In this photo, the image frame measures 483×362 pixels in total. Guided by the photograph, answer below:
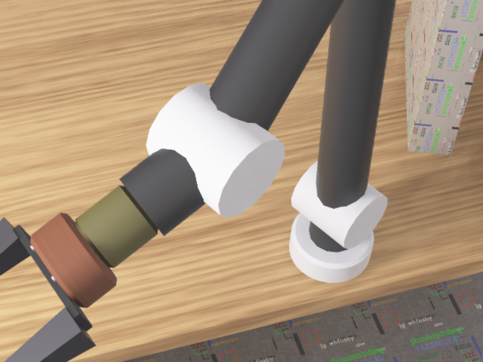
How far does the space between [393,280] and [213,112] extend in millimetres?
535

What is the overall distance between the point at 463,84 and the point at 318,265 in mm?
270

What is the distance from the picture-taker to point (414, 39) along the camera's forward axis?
1.505 meters

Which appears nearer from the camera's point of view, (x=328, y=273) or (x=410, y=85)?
(x=328, y=273)

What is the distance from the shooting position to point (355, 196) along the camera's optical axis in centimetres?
125.8

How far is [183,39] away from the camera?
5.172 feet

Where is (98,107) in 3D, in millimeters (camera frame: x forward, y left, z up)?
(1494, 176, 90)

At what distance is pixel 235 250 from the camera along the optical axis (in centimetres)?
137.0

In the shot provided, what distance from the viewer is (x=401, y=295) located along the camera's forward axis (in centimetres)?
220.2

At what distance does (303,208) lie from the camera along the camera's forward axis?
4.260 feet

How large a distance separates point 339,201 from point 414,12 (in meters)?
0.372

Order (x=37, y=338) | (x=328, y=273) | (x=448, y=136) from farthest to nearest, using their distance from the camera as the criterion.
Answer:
(x=448, y=136), (x=328, y=273), (x=37, y=338)

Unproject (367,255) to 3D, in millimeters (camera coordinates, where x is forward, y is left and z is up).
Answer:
(1339, -139, -82)

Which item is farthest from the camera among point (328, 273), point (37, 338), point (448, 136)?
point (448, 136)

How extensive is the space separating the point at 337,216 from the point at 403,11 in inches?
18.32

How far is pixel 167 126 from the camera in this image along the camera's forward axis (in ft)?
2.918

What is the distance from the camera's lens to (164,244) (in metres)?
1.370

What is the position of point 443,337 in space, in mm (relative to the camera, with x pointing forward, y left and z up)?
(2151, -357, -277)

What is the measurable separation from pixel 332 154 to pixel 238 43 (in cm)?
31.8

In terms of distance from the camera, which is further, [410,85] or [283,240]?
[410,85]

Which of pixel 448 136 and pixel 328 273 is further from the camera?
pixel 448 136

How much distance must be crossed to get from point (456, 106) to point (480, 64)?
0.191 meters

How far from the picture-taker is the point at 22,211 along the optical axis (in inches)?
54.60
